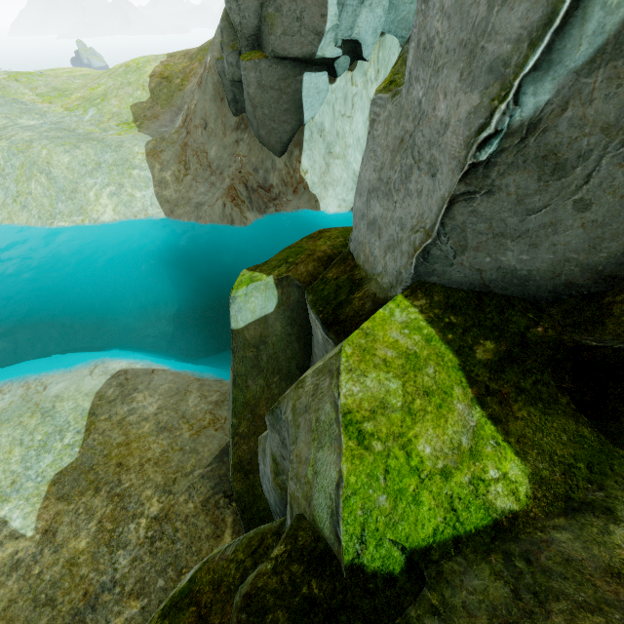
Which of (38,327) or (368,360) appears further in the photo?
(38,327)

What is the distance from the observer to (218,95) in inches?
828

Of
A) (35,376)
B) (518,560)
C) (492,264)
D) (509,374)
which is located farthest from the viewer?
(35,376)

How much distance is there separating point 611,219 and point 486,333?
1.45 metres

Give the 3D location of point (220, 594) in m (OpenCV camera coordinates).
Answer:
(-0.83, 2.57, 2.84)

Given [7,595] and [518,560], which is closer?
[518,560]

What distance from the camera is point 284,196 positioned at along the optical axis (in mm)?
21703

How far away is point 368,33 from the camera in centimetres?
1728

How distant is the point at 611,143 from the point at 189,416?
37.3ft

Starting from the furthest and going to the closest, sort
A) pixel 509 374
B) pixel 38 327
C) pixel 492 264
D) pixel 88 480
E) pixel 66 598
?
pixel 38 327, pixel 88 480, pixel 66 598, pixel 492 264, pixel 509 374

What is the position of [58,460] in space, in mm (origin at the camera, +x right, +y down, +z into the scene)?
(-7778, 4553, 9555)

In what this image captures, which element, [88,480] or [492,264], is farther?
[88,480]

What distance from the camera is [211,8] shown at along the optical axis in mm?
53812

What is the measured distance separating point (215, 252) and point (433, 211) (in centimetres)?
1970

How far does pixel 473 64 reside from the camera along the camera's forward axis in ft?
8.70

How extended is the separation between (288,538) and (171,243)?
72.2 ft

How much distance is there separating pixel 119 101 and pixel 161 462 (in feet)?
104

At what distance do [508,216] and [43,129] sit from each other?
33932 mm

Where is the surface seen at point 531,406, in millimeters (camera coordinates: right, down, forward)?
(2092, 895, 2969)

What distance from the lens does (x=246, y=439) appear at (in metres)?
8.12

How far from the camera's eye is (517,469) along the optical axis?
8.64 feet

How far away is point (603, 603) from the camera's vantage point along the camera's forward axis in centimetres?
177

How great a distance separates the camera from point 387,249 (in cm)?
480
